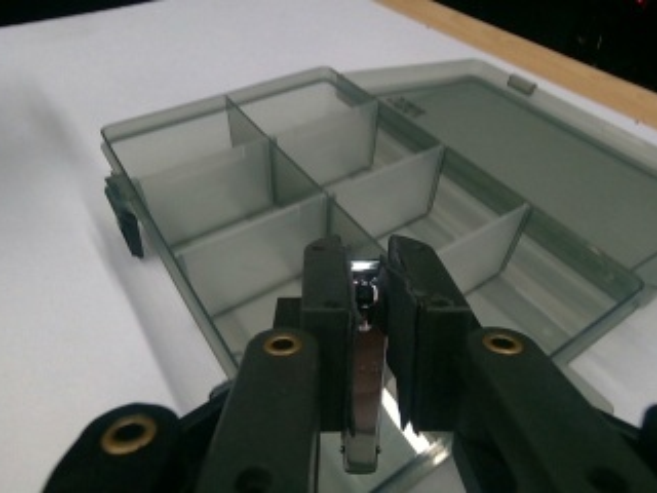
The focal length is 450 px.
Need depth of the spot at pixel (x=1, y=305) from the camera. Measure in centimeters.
18.9 centimeters

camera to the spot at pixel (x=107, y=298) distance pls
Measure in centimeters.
19.2 centimeters

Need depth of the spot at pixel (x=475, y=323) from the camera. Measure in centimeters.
7.5 centimeters

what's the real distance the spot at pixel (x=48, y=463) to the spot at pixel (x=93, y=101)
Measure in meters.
0.247 meters

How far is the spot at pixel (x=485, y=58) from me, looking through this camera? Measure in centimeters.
36.8 centimeters

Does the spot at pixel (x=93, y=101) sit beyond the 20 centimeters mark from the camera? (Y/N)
Y

